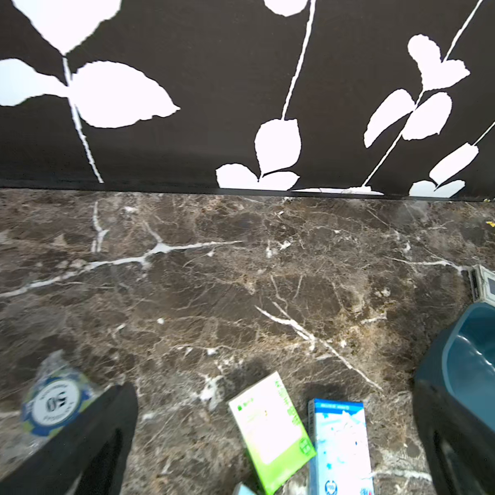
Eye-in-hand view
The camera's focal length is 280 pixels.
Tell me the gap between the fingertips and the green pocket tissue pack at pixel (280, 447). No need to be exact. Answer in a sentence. Distance from the claw tips to the green pocket tissue pack at pixel (280, 447) is estimated at 7 inches.
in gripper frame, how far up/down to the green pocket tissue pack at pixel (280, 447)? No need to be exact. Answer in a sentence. The TCP, moving up or down in the end effector's frame to center on the green pocket tissue pack at pixel (280, 447), needs to go 7 inches down.
